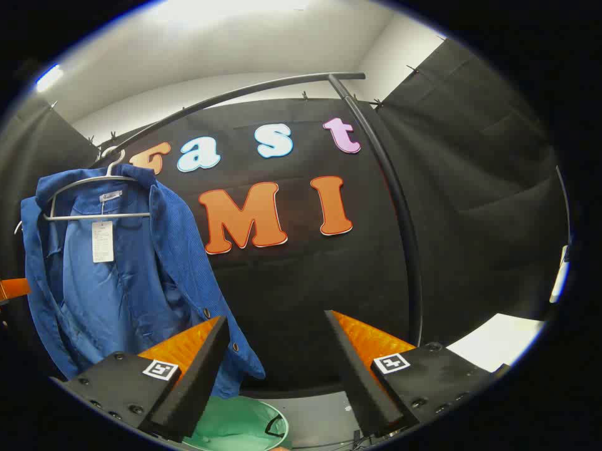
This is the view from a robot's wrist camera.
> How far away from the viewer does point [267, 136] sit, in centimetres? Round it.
101 cm
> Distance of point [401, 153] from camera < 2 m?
Yes
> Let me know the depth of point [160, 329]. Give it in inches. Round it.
12 in
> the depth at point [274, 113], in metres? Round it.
1.06 m
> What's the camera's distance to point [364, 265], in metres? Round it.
0.96 m
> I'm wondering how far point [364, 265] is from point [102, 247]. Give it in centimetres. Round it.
102 cm
